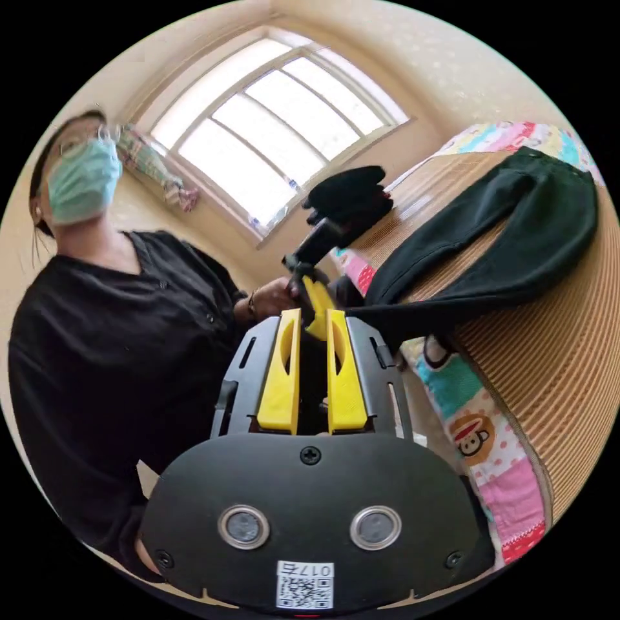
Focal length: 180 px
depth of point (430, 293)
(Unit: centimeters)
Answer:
30 cm
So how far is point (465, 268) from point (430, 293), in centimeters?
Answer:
9 cm
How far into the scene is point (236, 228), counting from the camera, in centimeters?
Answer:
149 cm
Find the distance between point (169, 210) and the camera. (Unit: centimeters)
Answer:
120 cm
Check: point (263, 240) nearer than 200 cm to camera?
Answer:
yes
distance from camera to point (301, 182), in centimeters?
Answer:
141 cm
